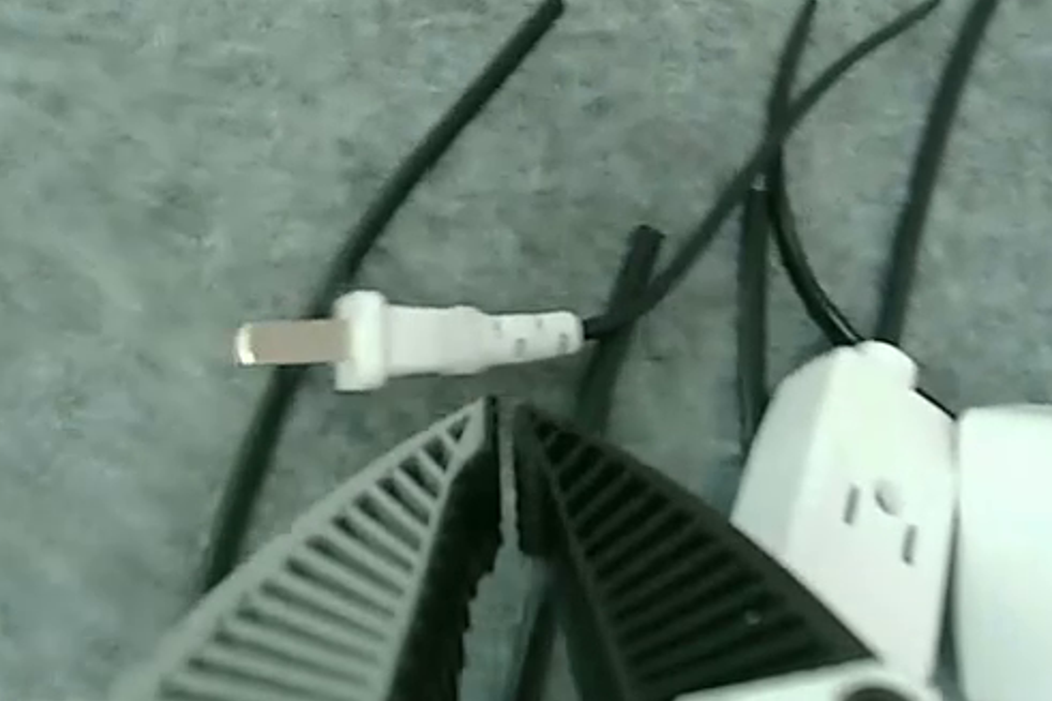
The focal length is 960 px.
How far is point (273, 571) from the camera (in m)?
0.094
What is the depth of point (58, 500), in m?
0.145
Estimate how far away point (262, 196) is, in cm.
17.2
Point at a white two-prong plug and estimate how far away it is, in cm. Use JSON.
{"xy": [431, 339], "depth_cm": 15.0}
